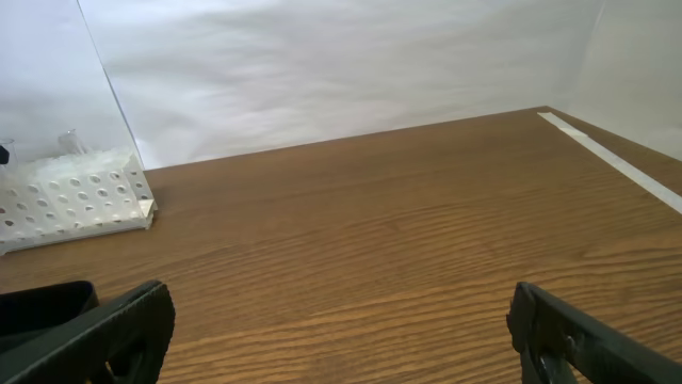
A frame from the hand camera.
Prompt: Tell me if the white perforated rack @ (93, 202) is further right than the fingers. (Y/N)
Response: N

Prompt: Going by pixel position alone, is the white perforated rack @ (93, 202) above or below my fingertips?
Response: above

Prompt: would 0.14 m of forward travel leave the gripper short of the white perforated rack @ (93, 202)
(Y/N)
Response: Y

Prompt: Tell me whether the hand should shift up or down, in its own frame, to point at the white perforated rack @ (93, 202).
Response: down

